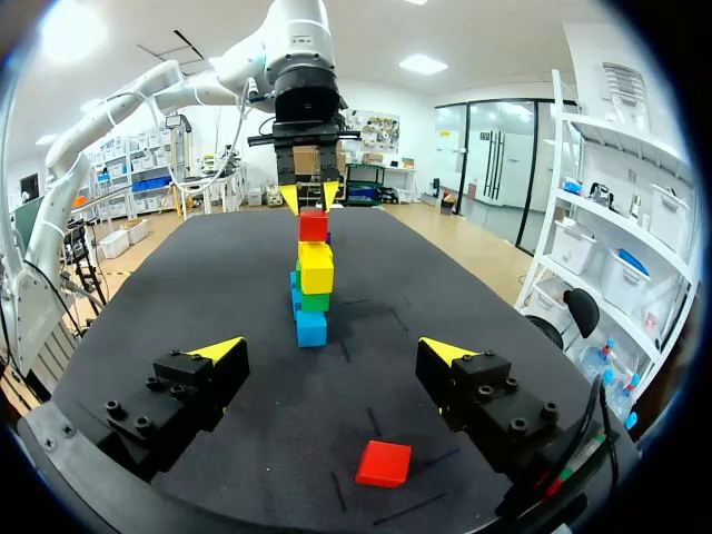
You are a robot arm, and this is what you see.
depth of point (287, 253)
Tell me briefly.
Depth: 0.461 m.
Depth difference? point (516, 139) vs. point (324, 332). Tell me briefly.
Point (516, 139) is farther by 2.257 m.
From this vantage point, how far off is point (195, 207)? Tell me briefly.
Estimated at 3.582 m.
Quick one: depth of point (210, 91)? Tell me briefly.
Its depth is about 0.376 m.
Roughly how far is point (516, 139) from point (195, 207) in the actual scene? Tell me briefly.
Estimated: 5.501 m.
